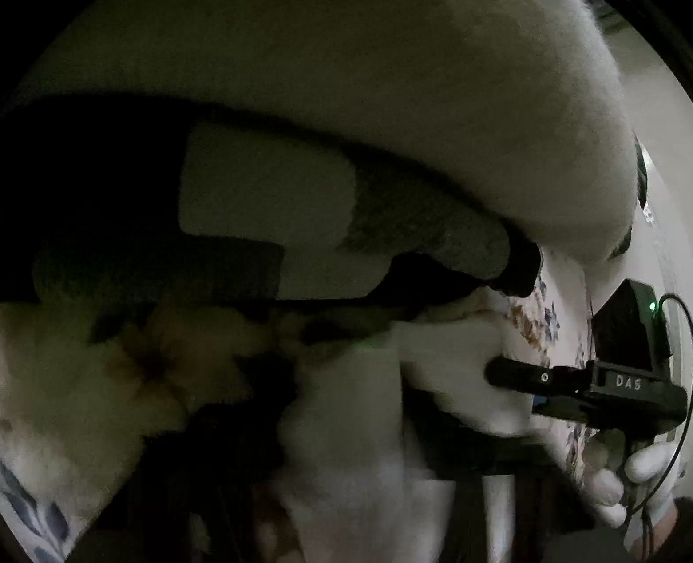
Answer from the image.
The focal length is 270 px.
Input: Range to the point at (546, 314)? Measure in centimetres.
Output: I'd say 26.6cm.
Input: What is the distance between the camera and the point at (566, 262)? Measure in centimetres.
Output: The point at (566, 262) sits about 40.5cm away.
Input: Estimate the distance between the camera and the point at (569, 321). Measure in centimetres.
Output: I'd say 33.3cm.
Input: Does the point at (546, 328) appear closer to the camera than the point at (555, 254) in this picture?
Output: yes
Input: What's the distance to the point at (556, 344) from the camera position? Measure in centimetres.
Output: Somewhere near 27.1cm.
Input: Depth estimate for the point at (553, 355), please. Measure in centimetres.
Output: That's 25.7cm.
